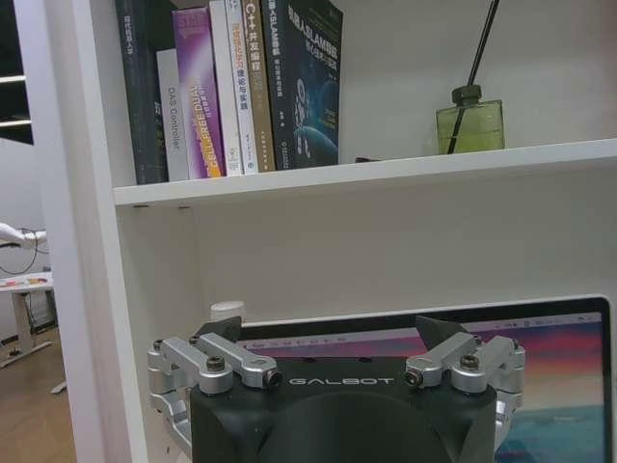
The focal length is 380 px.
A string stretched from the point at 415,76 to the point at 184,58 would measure 13.7 inches.
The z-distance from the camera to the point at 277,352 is 11.9 inches.
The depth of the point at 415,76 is 23.2 inches.
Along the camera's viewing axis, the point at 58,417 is 84.6 inches out.
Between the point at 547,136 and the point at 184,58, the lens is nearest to the point at 184,58.
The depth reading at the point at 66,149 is 24.6 inches.
